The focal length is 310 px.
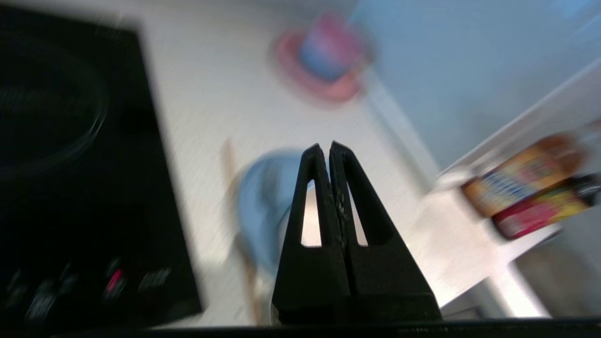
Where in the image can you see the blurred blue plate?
[260, 207]

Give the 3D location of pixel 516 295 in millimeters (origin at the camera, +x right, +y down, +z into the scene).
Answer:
(336, 189, 465)

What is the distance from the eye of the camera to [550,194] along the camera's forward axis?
1.615ft

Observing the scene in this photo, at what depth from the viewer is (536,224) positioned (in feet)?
1.691

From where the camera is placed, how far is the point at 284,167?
0.379 m

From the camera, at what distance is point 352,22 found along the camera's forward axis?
0.678 meters

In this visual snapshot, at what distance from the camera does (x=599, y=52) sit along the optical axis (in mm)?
354

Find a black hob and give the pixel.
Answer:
[70,165]

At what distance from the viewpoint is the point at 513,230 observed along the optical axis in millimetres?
532

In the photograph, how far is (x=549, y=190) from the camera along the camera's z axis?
0.493 meters

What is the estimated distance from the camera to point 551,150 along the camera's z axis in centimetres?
47.6
